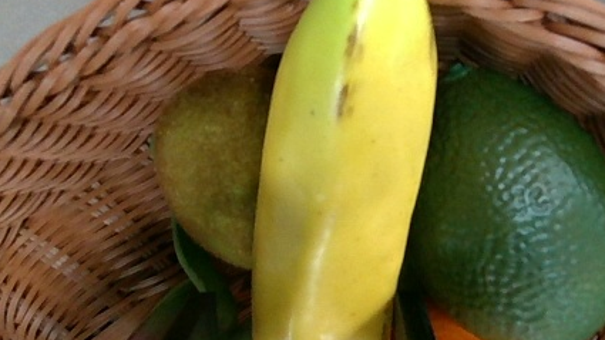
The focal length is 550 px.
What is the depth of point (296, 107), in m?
0.12
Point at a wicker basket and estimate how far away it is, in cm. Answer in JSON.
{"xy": [23, 172], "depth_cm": 18.8}
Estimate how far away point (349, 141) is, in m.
0.12
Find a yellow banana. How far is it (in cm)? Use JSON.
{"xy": [336, 199], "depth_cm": 12.3}
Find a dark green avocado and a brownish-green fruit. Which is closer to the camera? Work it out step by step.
Dark green avocado: pixel (521, 208), depth ≈ 13.8 cm
Brownish-green fruit: pixel (212, 172), depth ≈ 16.3 cm
Comparison: 13.8 < 16.3
Closer: dark green avocado
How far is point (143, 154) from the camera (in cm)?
21.3
